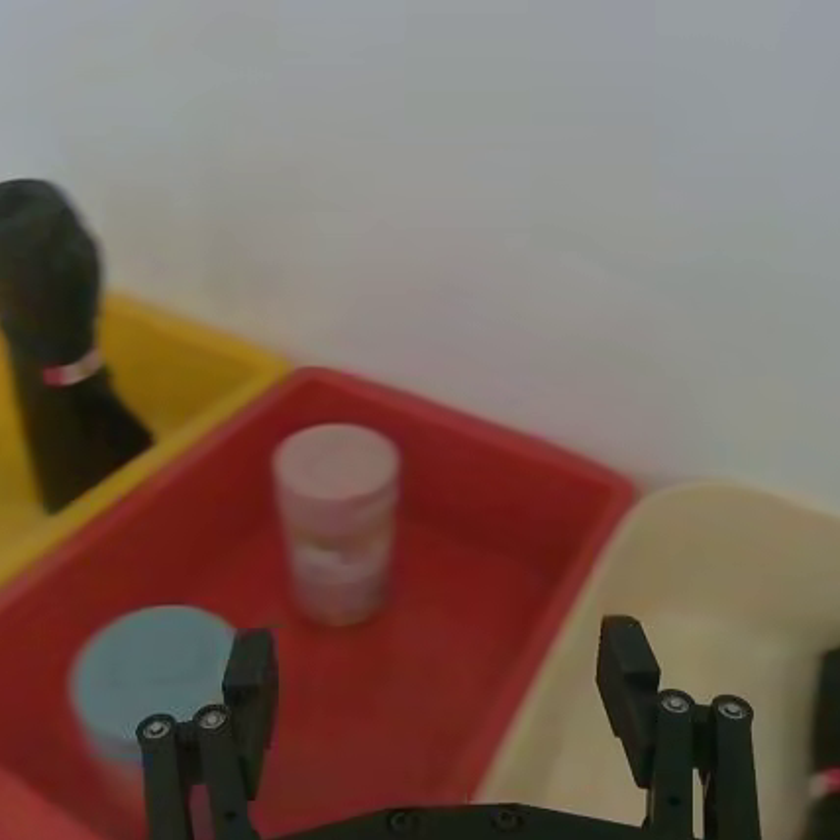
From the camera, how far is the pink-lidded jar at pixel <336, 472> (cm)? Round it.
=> 31
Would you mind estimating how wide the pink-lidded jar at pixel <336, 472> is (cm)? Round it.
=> 4
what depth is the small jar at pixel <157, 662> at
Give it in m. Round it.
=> 0.23
